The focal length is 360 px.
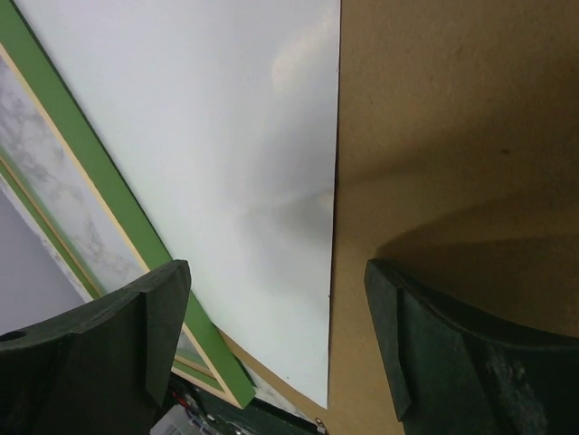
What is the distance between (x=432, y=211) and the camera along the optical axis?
0.404ft

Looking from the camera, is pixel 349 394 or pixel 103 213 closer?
pixel 349 394

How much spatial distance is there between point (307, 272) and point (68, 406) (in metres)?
0.132

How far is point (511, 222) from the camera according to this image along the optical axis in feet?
0.354

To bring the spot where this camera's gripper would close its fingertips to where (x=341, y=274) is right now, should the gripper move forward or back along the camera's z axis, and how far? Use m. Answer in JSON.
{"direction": "forward", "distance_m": 0.023}

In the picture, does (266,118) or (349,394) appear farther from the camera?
(349,394)

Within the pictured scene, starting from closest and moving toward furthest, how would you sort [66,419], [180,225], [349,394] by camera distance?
[66,419]
[349,394]
[180,225]

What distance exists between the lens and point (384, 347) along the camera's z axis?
12.2 centimetres

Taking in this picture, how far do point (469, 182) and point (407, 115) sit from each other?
0.029 m

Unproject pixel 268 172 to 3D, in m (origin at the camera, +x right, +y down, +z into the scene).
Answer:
(-0.011, -0.022, 0.168)

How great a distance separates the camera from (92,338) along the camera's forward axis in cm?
7.6

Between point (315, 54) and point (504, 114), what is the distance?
2.47 inches

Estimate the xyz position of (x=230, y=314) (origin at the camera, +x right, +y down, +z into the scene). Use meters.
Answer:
(-0.049, 0.076, 0.283)

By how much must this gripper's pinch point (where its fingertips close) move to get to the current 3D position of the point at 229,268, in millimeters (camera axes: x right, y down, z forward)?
(-37, 14, 94)

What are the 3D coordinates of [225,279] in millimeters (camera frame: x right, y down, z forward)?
(-47, 43, 254)

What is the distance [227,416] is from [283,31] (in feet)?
1.596

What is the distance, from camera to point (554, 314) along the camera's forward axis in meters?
0.114

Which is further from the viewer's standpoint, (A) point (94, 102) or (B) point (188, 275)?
(A) point (94, 102)

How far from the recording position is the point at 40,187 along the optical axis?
461 mm

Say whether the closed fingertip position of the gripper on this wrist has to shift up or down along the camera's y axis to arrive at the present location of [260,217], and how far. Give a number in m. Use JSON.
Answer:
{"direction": "up", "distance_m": 0.020}

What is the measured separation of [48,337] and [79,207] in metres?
0.379

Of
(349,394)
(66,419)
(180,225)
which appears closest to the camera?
(66,419)

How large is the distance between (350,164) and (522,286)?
2.82 inches

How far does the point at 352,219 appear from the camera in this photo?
14.9cm

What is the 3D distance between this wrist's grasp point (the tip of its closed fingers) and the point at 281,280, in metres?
0.062

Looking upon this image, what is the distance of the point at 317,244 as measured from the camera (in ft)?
0.567

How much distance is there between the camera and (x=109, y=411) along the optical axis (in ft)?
0.270
